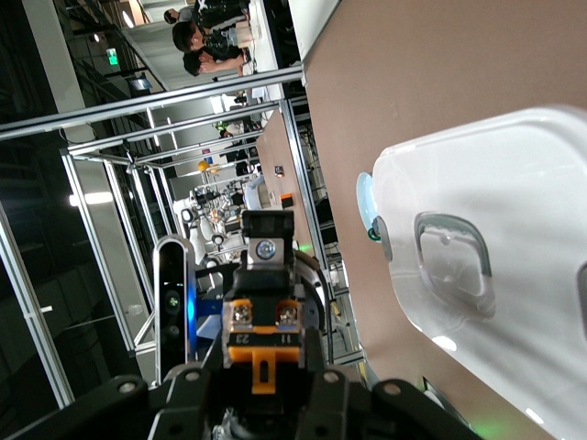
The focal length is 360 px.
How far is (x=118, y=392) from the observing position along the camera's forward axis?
0.11 meters

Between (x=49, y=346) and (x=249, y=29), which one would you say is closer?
(x=49, y=346)

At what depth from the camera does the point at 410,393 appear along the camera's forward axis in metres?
0.11

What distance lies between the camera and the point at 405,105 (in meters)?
0.66

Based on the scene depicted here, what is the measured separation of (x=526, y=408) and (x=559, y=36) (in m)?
0.34

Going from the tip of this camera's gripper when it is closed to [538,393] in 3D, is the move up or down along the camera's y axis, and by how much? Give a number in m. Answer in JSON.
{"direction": "down", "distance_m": 0.065}

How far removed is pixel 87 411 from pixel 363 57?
83.0 centimetres

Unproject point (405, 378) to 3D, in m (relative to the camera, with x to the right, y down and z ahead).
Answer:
(0.320, 0.456, 1.026)

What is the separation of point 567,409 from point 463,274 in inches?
4.61

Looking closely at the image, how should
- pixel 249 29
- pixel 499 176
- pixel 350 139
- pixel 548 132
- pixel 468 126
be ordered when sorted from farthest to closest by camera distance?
pixel 249 29
pixel 350 139
pixel 468 126
pixel 499 176
pixel 548 132

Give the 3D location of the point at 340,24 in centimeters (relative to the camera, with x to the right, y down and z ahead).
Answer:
(11.1, -48.8, 87.2)

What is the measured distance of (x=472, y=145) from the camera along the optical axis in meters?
0.26

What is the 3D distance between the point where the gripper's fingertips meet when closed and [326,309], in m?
0.07

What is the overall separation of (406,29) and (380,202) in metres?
0.33

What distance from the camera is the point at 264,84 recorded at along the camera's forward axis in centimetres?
134.8

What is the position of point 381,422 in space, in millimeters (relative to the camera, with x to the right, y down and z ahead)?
(25, 59, 104)

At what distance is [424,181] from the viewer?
344 millimetres

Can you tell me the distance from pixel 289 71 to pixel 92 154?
1.32m

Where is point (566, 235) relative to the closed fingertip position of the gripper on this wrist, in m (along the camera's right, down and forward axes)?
(0.167, -0.052, 0.039)

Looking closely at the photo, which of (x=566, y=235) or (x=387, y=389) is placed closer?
(x=387, y=389)

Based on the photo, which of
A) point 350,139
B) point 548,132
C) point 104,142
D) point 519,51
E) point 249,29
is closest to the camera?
point 548,132

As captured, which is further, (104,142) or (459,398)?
(104,142)

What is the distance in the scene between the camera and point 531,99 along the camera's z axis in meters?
0.39

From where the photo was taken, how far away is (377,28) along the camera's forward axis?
691 mm

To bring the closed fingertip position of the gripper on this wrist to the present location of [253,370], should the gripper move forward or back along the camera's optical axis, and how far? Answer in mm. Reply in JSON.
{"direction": "back", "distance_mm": 47}

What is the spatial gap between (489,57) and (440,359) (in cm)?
60.5

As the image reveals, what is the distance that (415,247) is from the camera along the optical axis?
1.308 feet
